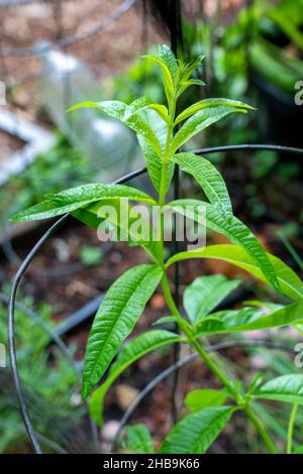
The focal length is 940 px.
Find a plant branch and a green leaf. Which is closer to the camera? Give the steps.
Plant branch: at (291, 428), depth: about 62.6 cm
Green leaf: at (79, 200), depth: about 49.6 cm
Compare the depths: 49.6 < 62.6
Closer: green leaf
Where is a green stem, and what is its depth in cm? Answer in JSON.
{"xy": [176, 312], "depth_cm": 57.6}
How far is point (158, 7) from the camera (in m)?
0.60
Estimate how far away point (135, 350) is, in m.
0.59
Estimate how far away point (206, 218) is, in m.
0.50
